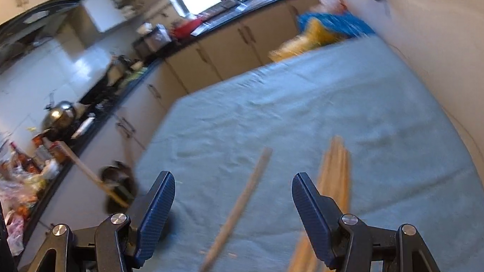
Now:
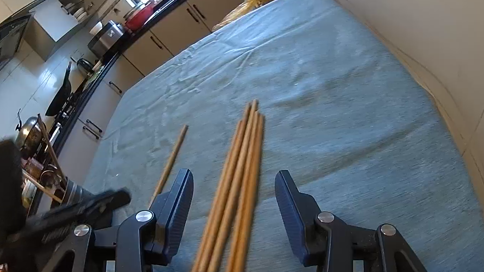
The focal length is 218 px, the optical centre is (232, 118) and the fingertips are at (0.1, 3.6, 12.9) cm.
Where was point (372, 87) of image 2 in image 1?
[431, 139]
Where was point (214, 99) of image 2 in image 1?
[296, 128]
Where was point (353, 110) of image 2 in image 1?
[418, 155]
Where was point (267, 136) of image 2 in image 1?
[353, 167]
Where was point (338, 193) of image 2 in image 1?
[409, 214]
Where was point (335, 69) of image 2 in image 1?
[404, 120]
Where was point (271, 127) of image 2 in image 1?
[355, 161]
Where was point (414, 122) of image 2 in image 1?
[459, 169]
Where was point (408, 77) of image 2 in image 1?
[456, 135]
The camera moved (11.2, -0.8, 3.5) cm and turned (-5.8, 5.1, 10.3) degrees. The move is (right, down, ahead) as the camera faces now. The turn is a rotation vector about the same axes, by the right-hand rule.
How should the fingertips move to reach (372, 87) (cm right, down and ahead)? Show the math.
Same point in image 1: (431, 139)
Lens distortion: too large to triangulate
Estimated depth ≈ 20.2 cm
Right of the camera ≈ 15.3 cm
Down from the camera ≈ -3.4 cm
From the fingertips = (right, down, depth) - fingertips = (15.3, -3.4, 20.2) - (0.1, 3.6, 12.9) = (15.2, -7.0, 7.3) cm
Is that point where the fingertips would close? no
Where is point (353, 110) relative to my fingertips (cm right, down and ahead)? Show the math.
Same point in image 1: (418, 155)
Lens distortion: too large to triangulate
Estimated depth ≈ 20.2 cm
Right of the camera ≈ 12.6 cm
Down from the camera ≈ -0.7 cm
From the fingertips = (right, down, depth) - fingertips = (12.6, -0.7, 20.2) - (0.1, 3.6, 12.9) = (12.5, -4.3, 7.3) cm
Is that point where the fingertips would close? no
